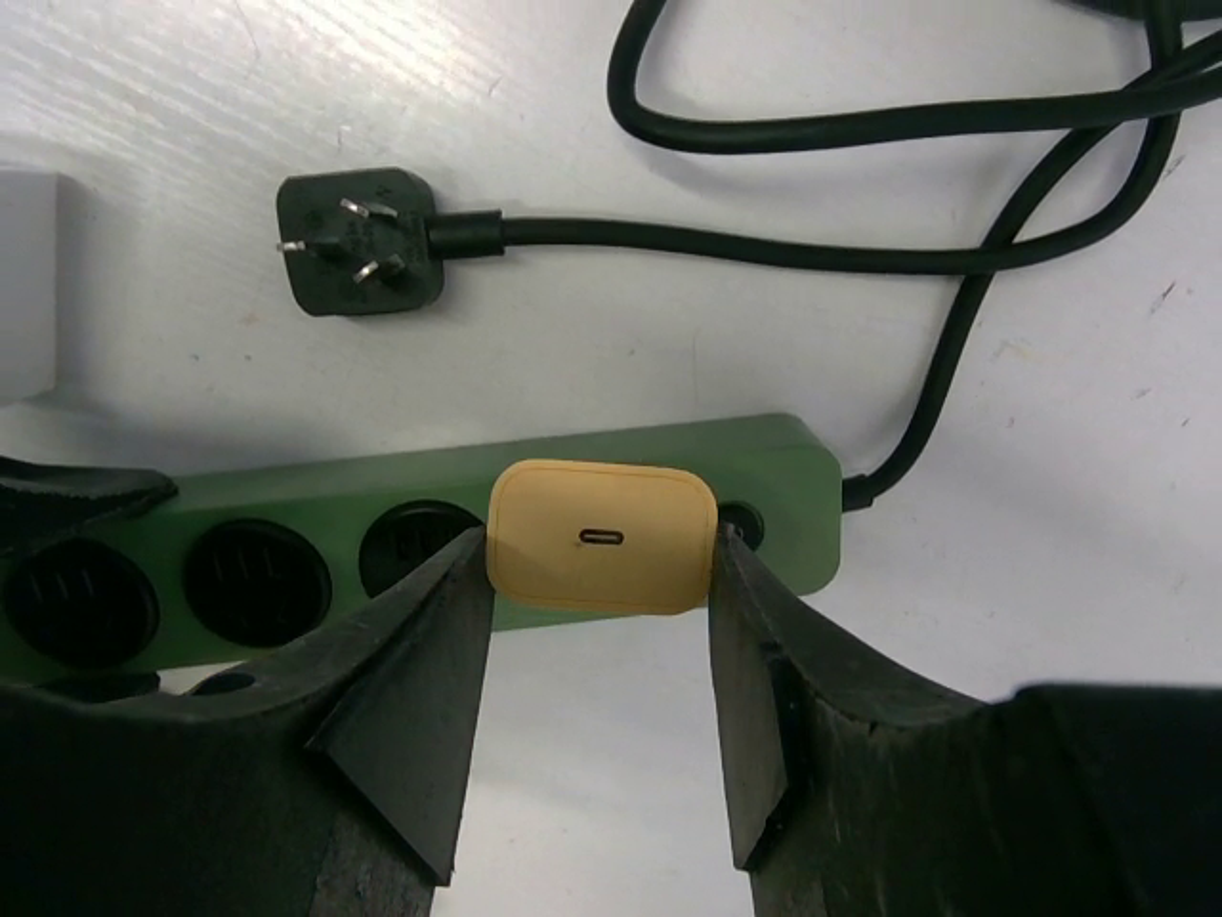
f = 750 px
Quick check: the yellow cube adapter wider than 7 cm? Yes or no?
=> No.
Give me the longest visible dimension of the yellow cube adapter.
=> ~4.1 cm.
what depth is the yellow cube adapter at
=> ~13.8 cm.
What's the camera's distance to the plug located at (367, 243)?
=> ~17.5 cm.
